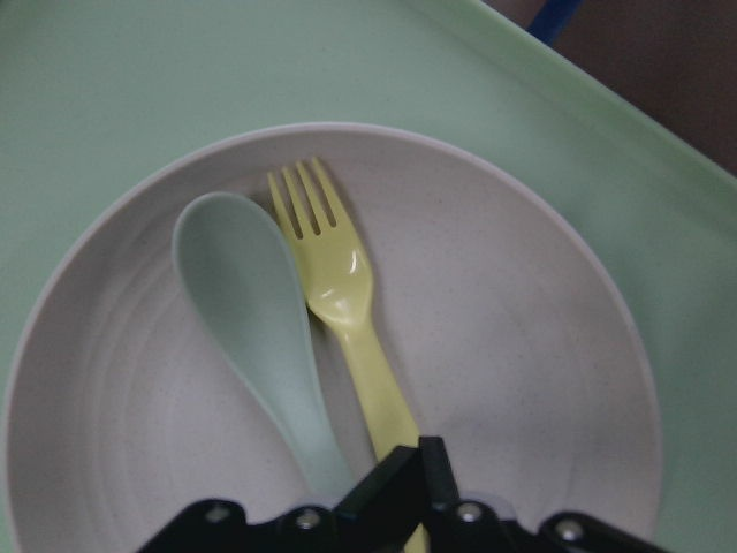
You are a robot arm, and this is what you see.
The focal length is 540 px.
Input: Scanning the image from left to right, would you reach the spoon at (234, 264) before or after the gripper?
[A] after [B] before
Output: [B] before
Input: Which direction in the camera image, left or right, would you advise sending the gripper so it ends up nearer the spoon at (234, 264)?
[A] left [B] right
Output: [A] left
